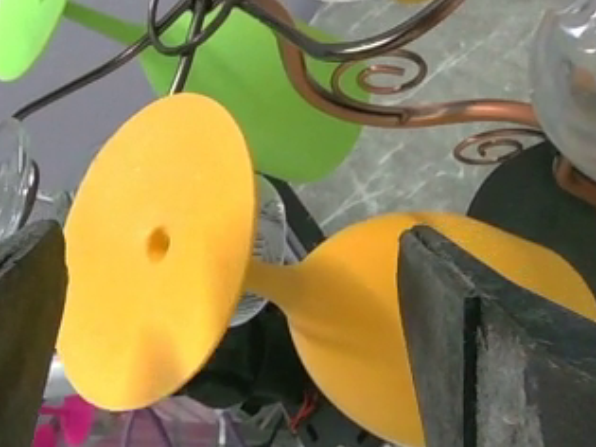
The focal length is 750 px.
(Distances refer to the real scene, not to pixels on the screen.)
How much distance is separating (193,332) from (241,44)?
0.207 meters

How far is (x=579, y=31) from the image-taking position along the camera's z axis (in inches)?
7.93

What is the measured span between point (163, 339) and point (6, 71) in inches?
7.21

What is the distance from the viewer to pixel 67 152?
2.412ft

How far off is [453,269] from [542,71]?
5.02 inches

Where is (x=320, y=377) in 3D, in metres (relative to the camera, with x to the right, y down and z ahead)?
(0.006, 0.044, 0.221)

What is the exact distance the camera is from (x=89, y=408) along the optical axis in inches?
33.39

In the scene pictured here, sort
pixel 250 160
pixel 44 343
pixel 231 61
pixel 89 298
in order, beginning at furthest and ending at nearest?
pixel 231 61 → pixel 89 298 → pixel 250 160 → pixel 44 343

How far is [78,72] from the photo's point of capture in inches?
27.05

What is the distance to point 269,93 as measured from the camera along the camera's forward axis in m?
0.341

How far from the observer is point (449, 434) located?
111mm

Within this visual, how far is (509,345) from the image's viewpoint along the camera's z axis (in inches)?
3.44

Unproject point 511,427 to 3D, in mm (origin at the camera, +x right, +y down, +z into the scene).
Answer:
(23, 22, 84)

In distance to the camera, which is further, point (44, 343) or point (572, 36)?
point (572, 36)

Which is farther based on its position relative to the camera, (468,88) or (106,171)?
(468,88)

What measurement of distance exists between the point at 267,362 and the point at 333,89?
29.6 centimetres

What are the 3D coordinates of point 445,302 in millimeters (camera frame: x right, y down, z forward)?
(21, 11, 111)

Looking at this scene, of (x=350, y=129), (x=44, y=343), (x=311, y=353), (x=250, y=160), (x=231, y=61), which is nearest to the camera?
(x=44, y=343)

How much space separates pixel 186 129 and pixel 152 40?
0.264 ft

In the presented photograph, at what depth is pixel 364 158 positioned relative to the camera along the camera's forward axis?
620mm

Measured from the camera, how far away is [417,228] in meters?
0.141

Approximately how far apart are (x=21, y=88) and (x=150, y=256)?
55.8cm
